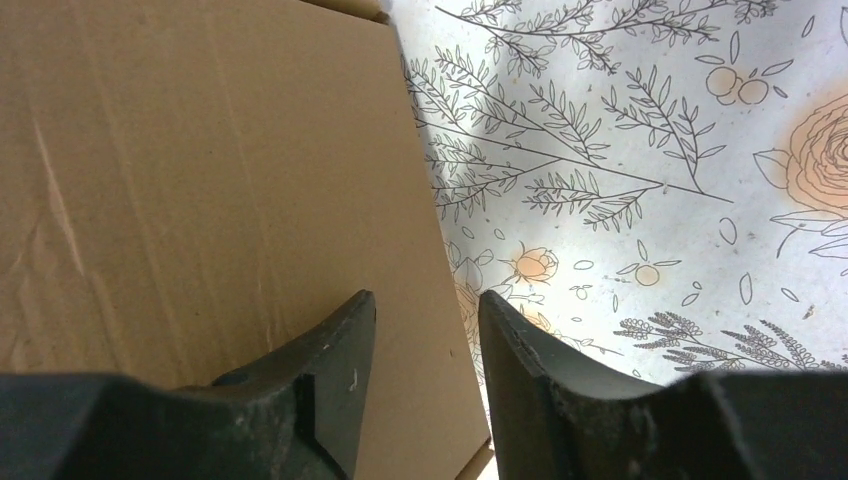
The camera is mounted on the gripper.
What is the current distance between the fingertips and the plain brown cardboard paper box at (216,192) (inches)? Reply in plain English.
It's 2.9 in.
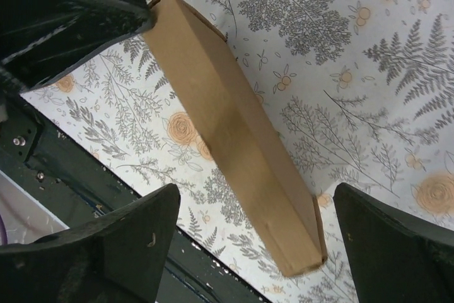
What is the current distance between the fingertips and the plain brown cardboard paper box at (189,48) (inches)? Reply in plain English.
It's 3.7 in.
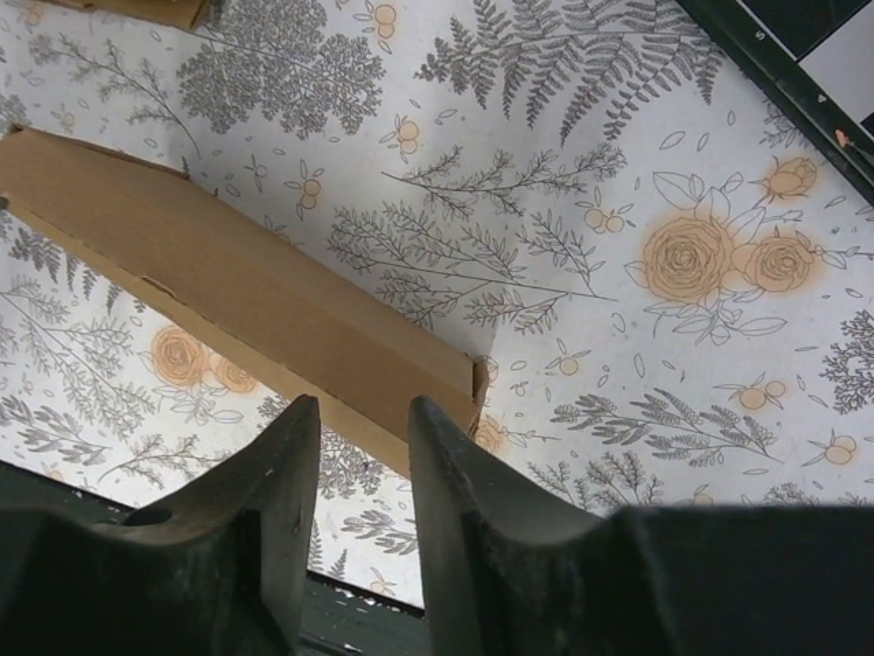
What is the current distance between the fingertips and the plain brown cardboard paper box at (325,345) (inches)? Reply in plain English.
It's 2.4 in.
